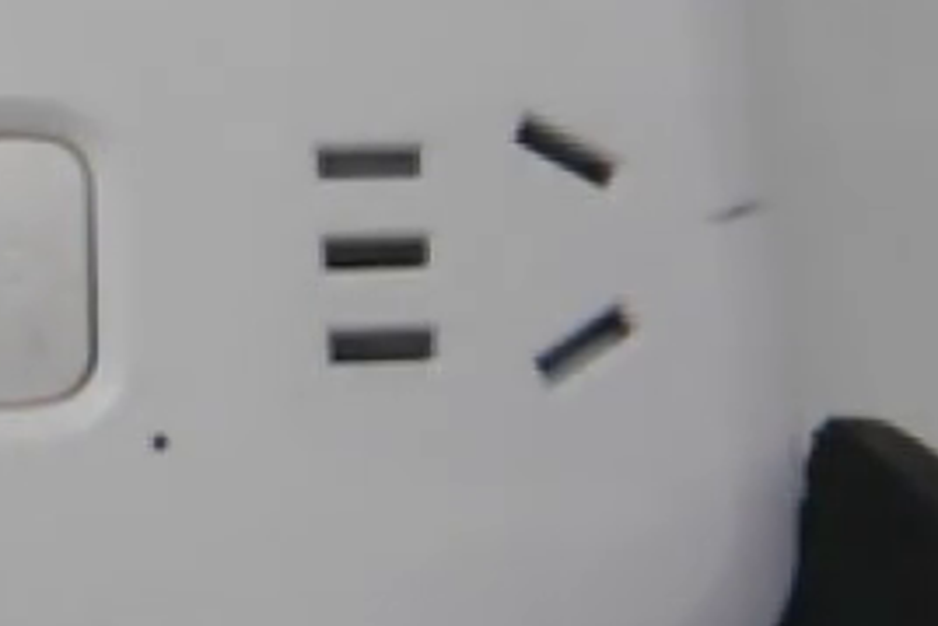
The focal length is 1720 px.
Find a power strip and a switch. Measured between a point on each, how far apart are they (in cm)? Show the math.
Power strip: at (274, 365), depth ~ 11.2 cm
Switch: at (5, 197), depth ~ 11.4 cm
Gap in the image plane ~ 2.1 cm
Depth gap = 11.4 - 11.2 = 0.2 cm
Straight-line distance = sqrt(gap in the image plane**2 + depth gap**2) = sqrt(2.1**2 + 0.2**2) = 2.1 cm
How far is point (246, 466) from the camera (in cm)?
11.0
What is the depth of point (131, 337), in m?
0.112
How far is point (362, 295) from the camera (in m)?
0.115
